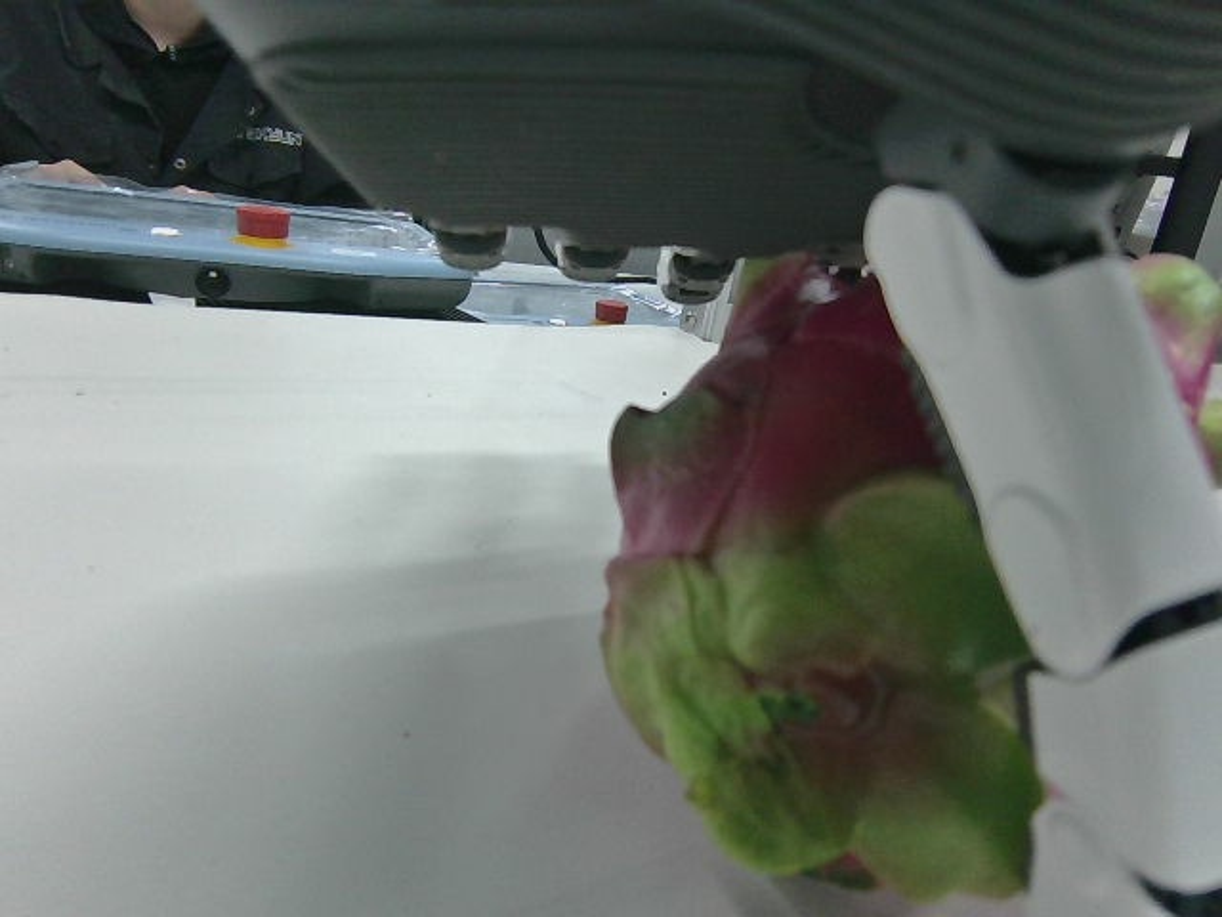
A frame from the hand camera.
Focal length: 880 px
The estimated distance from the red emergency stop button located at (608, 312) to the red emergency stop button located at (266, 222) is 12.9 inches.
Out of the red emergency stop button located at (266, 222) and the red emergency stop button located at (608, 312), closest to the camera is the red emergency stop button located at (266, 222).
